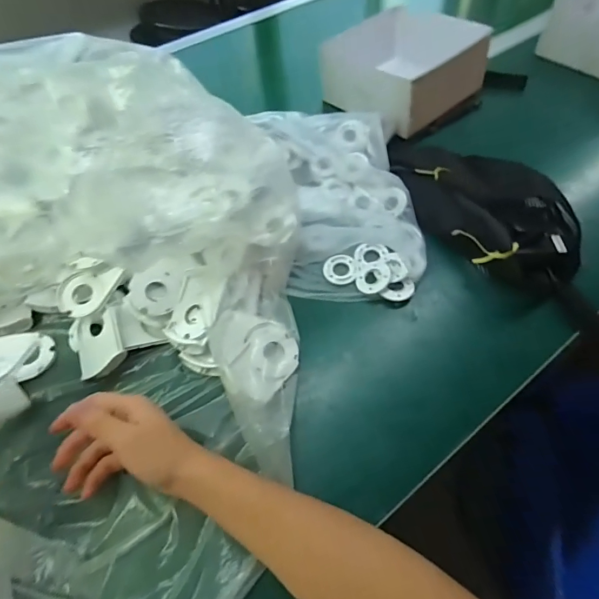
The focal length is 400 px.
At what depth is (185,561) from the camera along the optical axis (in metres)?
0.360

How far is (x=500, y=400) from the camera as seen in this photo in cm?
42.6

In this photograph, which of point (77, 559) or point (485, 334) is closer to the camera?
point (77, 559)

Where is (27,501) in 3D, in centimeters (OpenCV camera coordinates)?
(-25.1, 18.6, 39.5)

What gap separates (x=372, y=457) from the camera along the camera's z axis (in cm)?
41.2

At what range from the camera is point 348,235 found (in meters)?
0.517

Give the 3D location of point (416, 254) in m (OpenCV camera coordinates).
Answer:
(0.144, -0.057, 0.491)

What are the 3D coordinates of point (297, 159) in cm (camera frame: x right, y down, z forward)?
(-0.2, -21.4, 60.2)

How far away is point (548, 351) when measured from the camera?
0.444 metres

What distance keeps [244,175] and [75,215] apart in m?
0.193

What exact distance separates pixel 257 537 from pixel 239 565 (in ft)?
0.123

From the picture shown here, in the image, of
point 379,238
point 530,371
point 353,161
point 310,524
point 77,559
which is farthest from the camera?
point 353,161

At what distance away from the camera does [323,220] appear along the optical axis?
1.705 ft

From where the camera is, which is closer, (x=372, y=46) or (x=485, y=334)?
(x=485, y=334)

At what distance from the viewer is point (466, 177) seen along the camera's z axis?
0.571m

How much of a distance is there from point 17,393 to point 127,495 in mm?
174

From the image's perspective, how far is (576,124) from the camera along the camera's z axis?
77.8 centimetres

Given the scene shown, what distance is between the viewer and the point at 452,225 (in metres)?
0.498

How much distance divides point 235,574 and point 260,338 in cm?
20.9

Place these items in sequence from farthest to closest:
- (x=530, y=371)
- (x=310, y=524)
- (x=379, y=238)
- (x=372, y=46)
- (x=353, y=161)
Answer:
1. (x=372, y=46)
2. (x=353, y=161)
3. (x=379, y=238)
4. (x=530, y=371)
5. (x=310, y=524)

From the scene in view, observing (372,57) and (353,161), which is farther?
(372,57)

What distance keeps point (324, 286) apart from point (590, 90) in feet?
2.316

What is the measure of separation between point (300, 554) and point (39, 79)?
1.888ft
